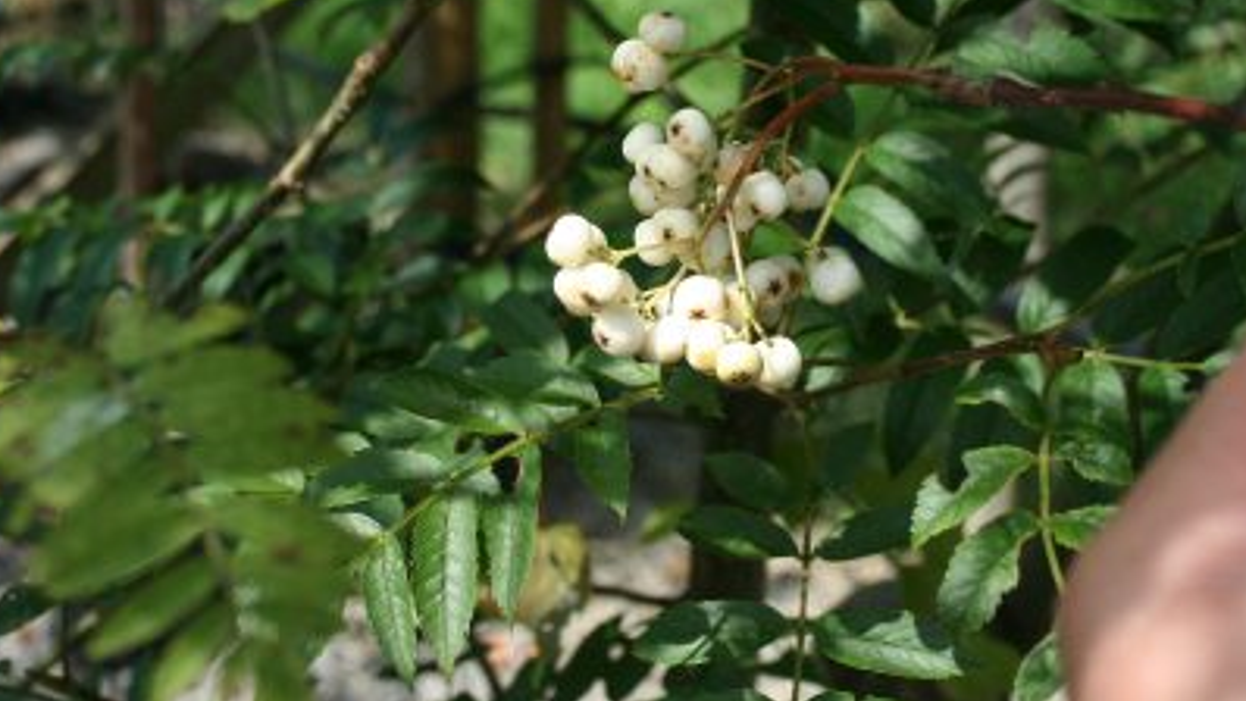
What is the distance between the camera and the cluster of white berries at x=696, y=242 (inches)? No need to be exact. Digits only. 23
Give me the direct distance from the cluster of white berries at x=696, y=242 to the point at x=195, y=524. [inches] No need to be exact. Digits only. 7
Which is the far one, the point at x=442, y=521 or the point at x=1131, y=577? point at x=442, y=521
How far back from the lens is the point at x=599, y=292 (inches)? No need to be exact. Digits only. 23
